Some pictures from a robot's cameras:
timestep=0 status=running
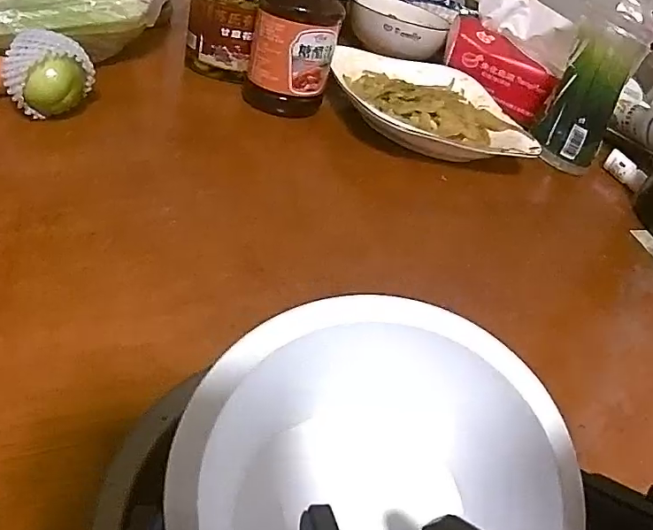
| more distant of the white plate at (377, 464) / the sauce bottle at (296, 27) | the sauce bottle |
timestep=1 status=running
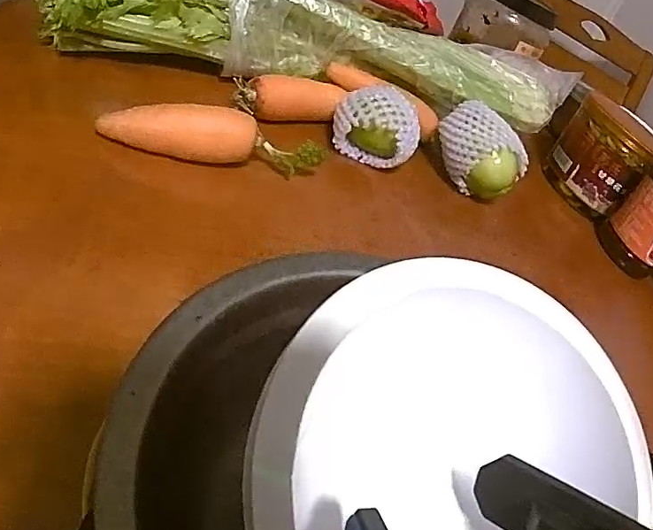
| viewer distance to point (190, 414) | 118 mm |
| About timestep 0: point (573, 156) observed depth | 473 mm |
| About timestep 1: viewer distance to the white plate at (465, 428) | 145 mm |
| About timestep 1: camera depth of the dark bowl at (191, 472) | 113 mm |
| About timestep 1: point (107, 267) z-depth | 225 mm |
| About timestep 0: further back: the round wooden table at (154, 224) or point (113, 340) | the round wooden table at (154, 224) |
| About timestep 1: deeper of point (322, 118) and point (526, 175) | point (526, 175) |
